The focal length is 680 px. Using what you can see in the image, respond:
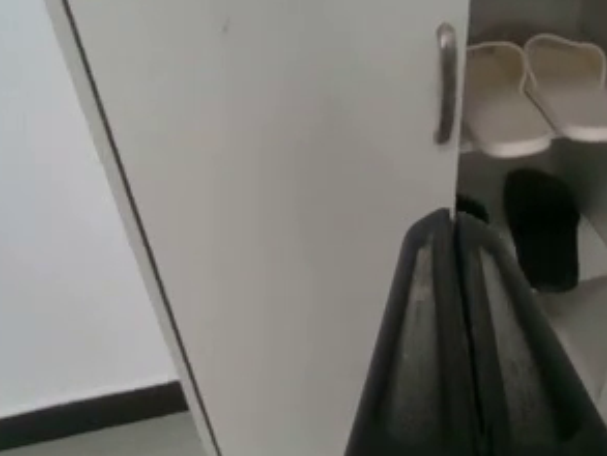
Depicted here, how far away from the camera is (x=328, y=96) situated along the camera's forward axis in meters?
0.44

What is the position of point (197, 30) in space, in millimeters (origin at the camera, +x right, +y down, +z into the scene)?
(-56, -109, 393)

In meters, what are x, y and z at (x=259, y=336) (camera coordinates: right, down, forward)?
(-0.034, 0.089, 0.566)

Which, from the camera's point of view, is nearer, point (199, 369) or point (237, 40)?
point (237, 40)

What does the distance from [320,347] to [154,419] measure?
50.9 cm

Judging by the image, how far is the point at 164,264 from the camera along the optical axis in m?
0.49

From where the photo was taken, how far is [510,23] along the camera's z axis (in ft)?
2.38

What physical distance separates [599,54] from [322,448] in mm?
473

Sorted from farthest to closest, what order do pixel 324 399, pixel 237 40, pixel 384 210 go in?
1. pixel 324 399
2. pixel 384 210
3. pixel 237 40

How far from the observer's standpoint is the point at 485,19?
28.36 inches

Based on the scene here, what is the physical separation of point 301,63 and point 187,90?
0.07 meters

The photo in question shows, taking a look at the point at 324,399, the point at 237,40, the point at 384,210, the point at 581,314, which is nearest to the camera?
the point at 237,40

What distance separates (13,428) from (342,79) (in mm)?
782

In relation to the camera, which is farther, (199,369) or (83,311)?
(83,311)

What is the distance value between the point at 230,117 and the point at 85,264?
0.46 metres

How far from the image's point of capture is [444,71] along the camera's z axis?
0.44m

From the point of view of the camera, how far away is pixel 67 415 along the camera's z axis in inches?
38.82

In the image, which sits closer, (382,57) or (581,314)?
(382,57)

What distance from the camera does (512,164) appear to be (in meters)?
0.83

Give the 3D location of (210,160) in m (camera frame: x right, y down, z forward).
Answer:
(-0.057, -0.042, 0.448)

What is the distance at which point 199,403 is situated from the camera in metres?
0.60

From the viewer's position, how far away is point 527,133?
0.54m

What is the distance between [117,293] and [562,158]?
0.57 metres
